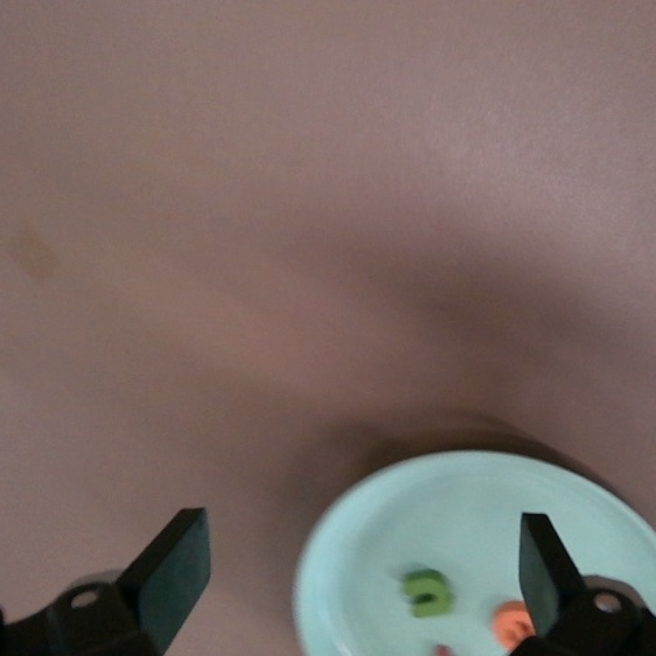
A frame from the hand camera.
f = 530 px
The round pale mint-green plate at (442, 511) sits 10.9 inches from the camera.
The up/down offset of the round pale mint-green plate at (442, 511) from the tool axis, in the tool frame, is 1.9 inches down.
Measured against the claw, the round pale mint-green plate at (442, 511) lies right.
